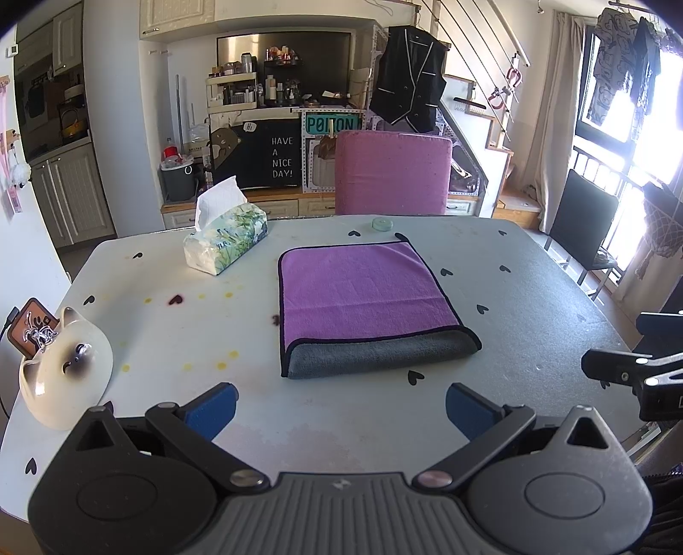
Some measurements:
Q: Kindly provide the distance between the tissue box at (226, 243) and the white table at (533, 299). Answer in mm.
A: 623
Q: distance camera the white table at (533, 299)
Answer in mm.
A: 577
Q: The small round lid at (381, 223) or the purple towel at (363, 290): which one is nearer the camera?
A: purple towel
